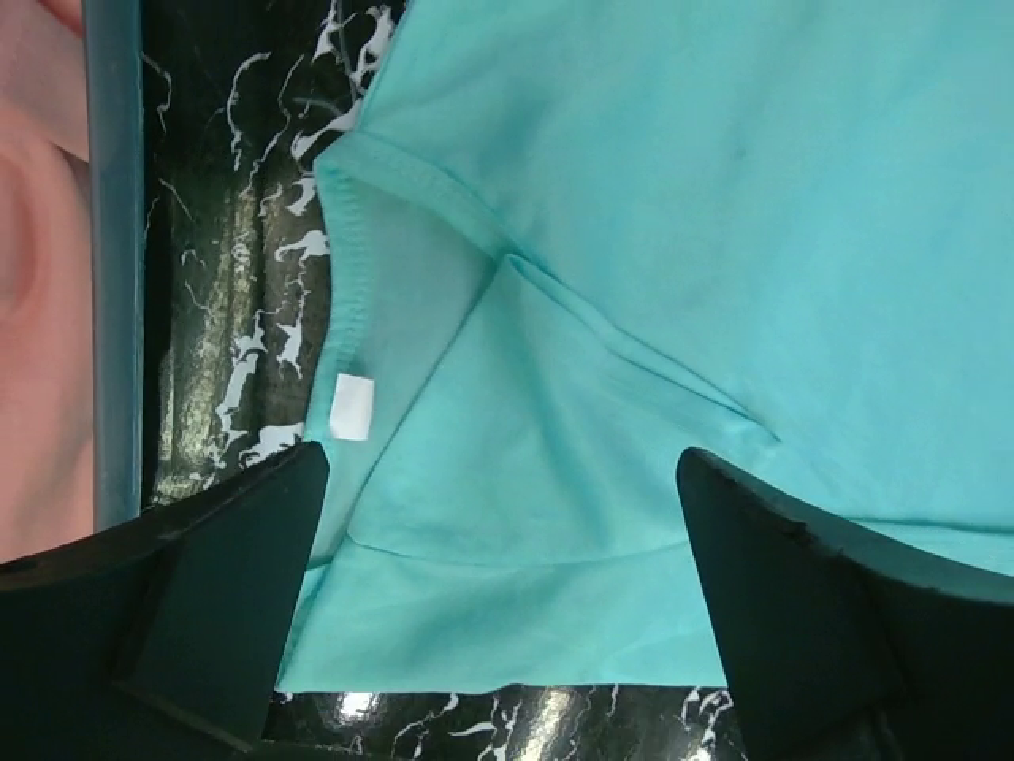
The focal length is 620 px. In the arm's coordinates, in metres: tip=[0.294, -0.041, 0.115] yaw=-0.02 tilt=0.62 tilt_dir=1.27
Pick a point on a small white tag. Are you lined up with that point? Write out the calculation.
Small white tag: at (350, 419)
Where the gripper would land, going straight down: (450, 361)
Error right in the picture ≈ -0.041 m
Error up in the picture ≈ -0.022 m
Picture right, in the arm's axes = (cos(yaw), sin(yaw)) = (cos(-0.02), sin(-0.02)) = (1.000, -0.020)
Picture up, in the arm's axes = (-sin(yaw), cos(yaw)) = (0.020, 1.000)
Move = error right × picture right + error up × picture up = -0.041 × (1.000, -0.020) + (-0.022) × (0.020, 1.000) = (-0.041, -0.021) m
Goal = tip + move = (0.294, -0.041) + (-0.041, -0.021) = (0.253, -0.062) m
Distance to move = √((-0.041)² + (-0.021)²) = 0.046 m
Lined up (within 0.02 m)? 0.046 ≥ 0.02, so no
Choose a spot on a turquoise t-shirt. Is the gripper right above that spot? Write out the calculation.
Turquoise t-shirt: at (639, 230)
Where the gripper would land, going straight down: (450, 361)
Error right in the picture ≈ 0.078 m
Error up in the picture ≈ 0.053 m
Picture right, in the arm's axes = (cos(yaw), sin(yaw)) = (cos(-0.02), sin(-0.02)) = (1.000, -0.020)
Picture up, in the arm's axes = (-sin(yaw), cos(yaw)) = (0.020, 1.000)
Move = error right × picture right + error up × picture up = 0.078 × (1.000, -0.020) + 0.053 × (0.020, 1.000) = (0.079, 0.051) m
Goal = tip + move = (0.294, -0.041) + (0.079, 0.051) = (0.373, 0.010) m
Distance to move = √(0.079² + 0.051²) = 0.094 m
Lined up (within 0.02 m)? 0.094 ≥ 0.02, so no
